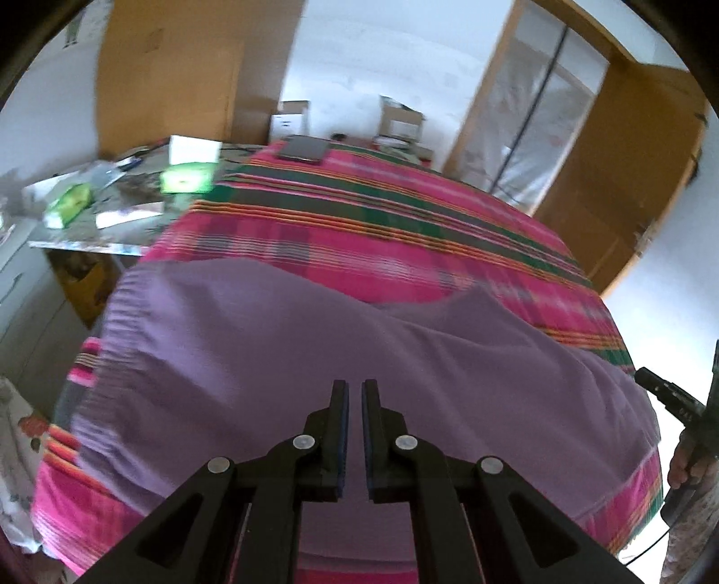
Can you see whether the surface at (548, 130) or the surface at (280, 314) is farther from the camera? Answer: the surface at (548, 130)
What's the distance to the surface at (266, 210) from the camera position? Give it in m. Answer: 0.284 m
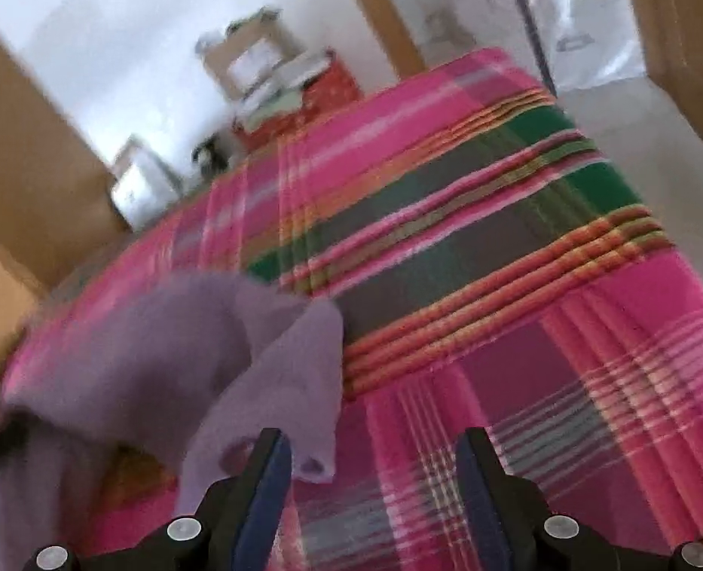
Can you see whether the surface at (583, 345) or the surface at (462, 335) is farther from the camera? Answer: the surface at (462, 335)
What's the distance to the surface at (421, 508) from the camera position? Give it in m. Answer: 0.139 m
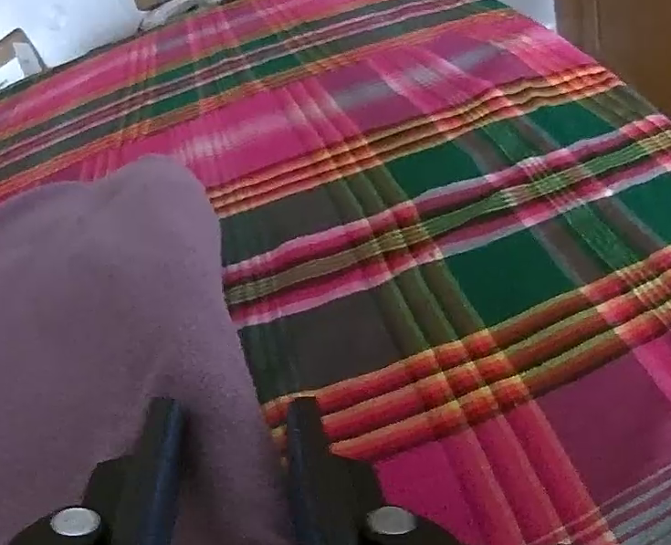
Can you see whether the surface at (601, 246) or the surface at (601, 424) is farther from the camera? Answer: the surface at (601, 246)
What's the distance to the surface at (43, 57) from the camera position? Give it in m. Answer: 1.413 m
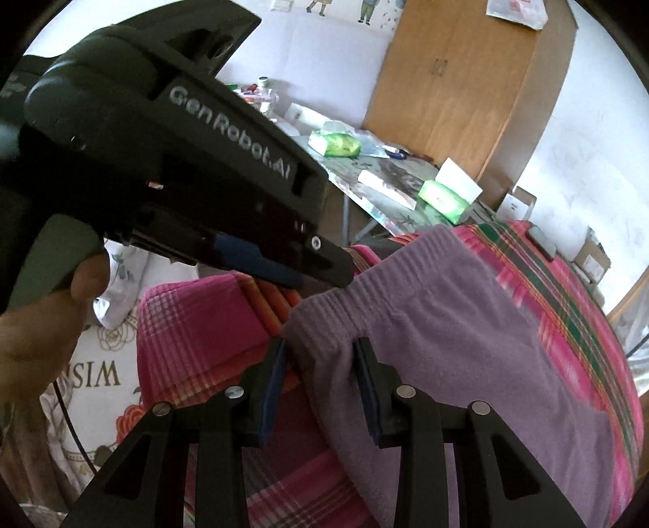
Can you see whether the surface at (268, 382) or the surface at (453, 296) is farther from the camera? Answer: the surface at (453, 296)
What's the distance to the surface at (329, 166) from the camera position? Give it in m. Answer: 0.603 m
